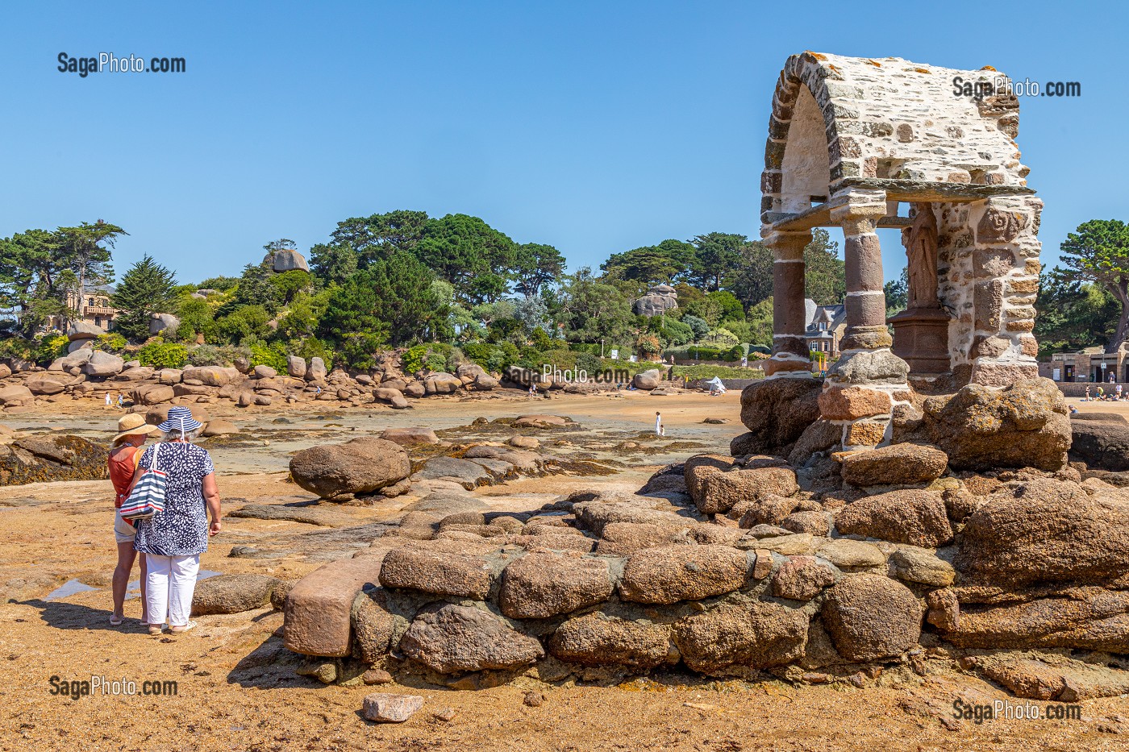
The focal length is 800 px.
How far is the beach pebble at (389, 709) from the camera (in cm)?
426.2
